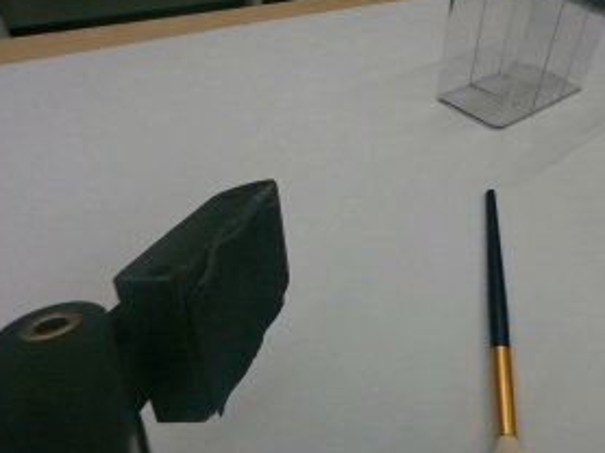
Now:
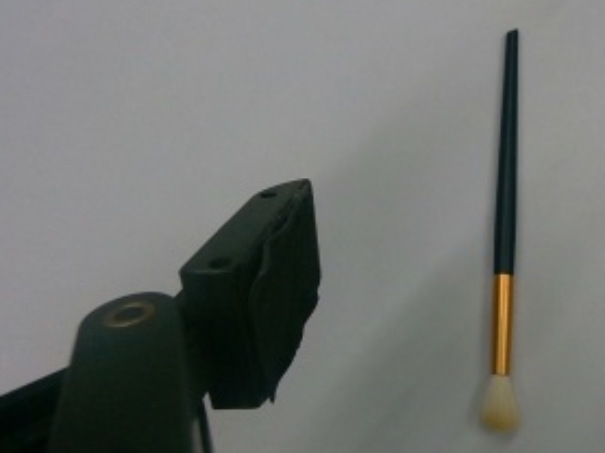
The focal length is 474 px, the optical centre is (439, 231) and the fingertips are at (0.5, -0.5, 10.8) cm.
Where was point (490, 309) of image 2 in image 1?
[490, 379]
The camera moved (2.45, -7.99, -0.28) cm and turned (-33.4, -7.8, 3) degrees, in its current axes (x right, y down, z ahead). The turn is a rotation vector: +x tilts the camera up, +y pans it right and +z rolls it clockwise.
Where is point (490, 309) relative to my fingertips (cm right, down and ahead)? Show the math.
In image 1: (490, 379)
Lens distortion: small
Without the rotation = (490, 379) rotated by (33.4, 7.8, -3) degrees = (558, 90)
Disparity in y = 90 - 309 = -219 px
Pixels from centre = 90 - 231 = -141 px
Depth = (focal length × move down - pixels from centre × move ahead) / disparity = (474 × (-7.99) - (-141) × (-0.28)) / (-219) = (-3787.26 - 39.48) / (-219) = -3826.74 / (-219) = 17.5 cm
Right of the camera = (x - centre x) × depth / focal length = (490 - 439) × 17.5 / 474 = 1.9 cm
Down from the camera = (y - centre y) × depth / focal length = (309 - 231) × 17.5 / 474 = 2.9 cm
From the fingertips = (right, down, depth) - fingertips = (1.9, 2.9, 17.5) - (0.5, -0.5, 10.8) = (1.4, 3.4, 6.7) cm
Would closing now pinch that exact spot? no
